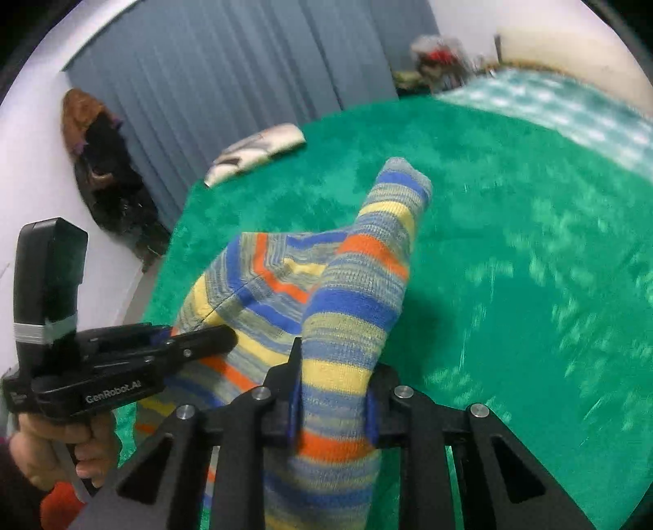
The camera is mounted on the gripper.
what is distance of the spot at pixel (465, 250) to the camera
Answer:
~0.24 m
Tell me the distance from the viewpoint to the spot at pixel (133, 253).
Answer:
~1.66 m
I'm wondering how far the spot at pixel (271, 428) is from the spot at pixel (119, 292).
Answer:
~2.16 m
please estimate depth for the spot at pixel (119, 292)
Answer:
~1.46 m
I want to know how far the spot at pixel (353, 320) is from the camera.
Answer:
~0.09 m
